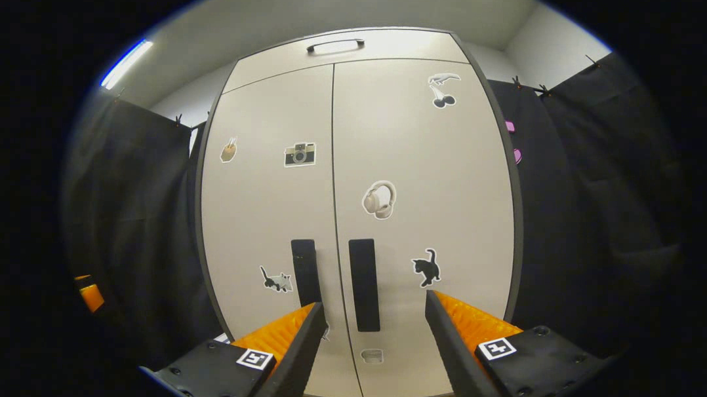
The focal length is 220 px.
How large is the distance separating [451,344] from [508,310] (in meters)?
0.27

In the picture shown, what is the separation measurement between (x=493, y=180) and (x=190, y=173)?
81.7 centimetres

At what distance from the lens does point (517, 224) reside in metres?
0.24

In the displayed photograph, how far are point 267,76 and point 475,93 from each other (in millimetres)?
409

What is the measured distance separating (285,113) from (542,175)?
0.53 metres

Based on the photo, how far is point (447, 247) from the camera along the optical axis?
0.839 ft

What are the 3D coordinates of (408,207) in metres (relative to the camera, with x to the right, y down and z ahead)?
(0.073, 0.014, 0.270)

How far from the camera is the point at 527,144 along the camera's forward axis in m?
0.34

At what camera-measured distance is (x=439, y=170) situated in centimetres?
27.1

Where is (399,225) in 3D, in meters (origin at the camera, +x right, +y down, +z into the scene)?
(0.061, 0.040, 0.269)

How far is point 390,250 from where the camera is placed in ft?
0.88

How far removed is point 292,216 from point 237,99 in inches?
12.96

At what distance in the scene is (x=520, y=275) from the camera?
0.740 ft

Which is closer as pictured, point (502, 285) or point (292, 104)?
point (502, 285)

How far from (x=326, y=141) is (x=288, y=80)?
19.2 cm

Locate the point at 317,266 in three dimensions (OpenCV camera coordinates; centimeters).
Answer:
(-5.1, 10.8, 27.7)

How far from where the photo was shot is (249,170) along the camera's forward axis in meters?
0.31

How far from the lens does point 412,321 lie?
0.25 metres

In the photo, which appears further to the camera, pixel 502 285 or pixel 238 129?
pixel 238 129

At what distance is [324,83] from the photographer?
12.52 inches
